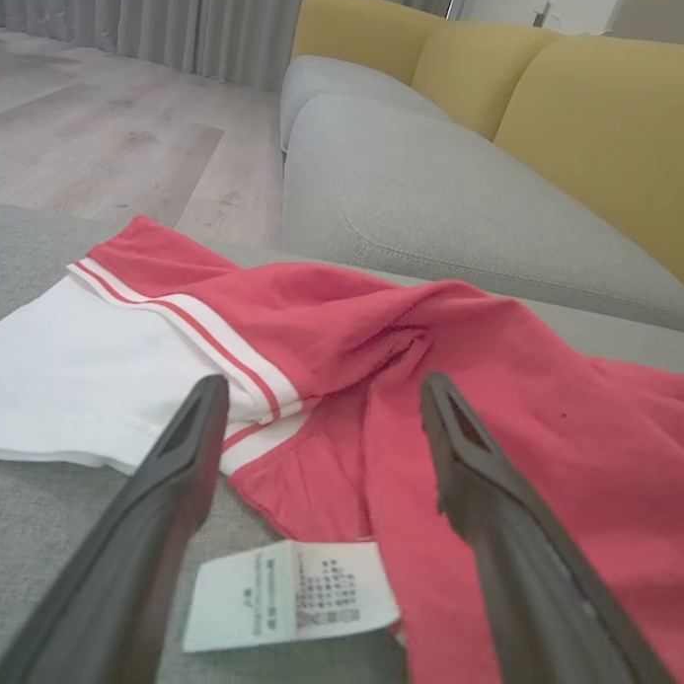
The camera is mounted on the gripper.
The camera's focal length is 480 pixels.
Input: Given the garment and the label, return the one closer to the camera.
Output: label
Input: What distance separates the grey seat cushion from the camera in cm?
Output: 63.8
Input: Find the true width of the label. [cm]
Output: 2.8
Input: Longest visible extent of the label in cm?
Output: 6.1
